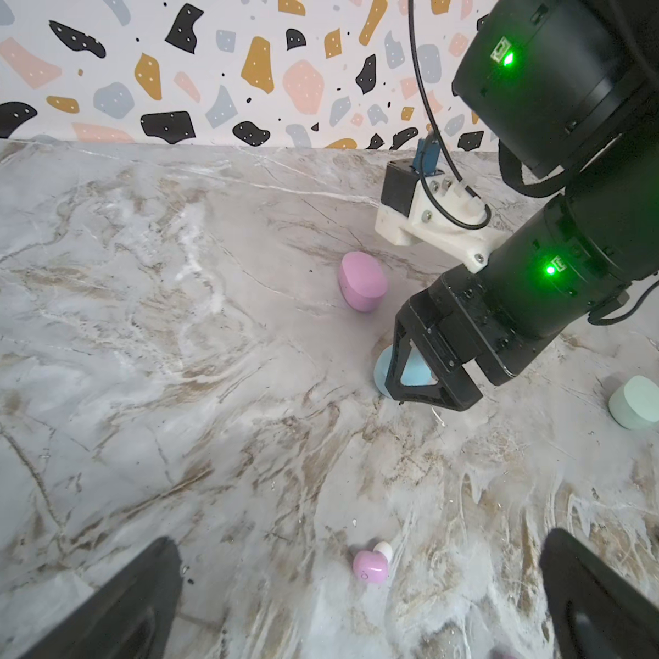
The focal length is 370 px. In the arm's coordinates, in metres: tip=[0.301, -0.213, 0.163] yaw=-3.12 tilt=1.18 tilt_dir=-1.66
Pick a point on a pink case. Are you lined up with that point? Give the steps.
Pink case: pixel (363, 282)
Going straight down, the gripper lands at: (284, 627)
Error right in the image: about 0.041 m
Error up in the image: about 0.247 m
Image right, in the arm's axes = (cos(yaw), sin(yaw)) = (cos(-3.12), sin(-3.12)) = (-1.000, -0.022)
Image up, in the arm's axes = (-sin(yaw), cos(yaw)) = (0.022, -1.000)
Move = error right * image right + error up * image up = 0.041 * (-1.000, -0.022) + 0.247 * (0.022, -1.000) = (-0.036, -0.248) m
New position = tip + move = (0.301, -0.213) + (-0.036, -0.248) = (0.265, -0.461) m
Distance to move = sqrt((-0.036)^2 + (-0.248)^2) = 0.251 m
Lined up (within 0.02 m)? 0.251 >= 0.02, so no
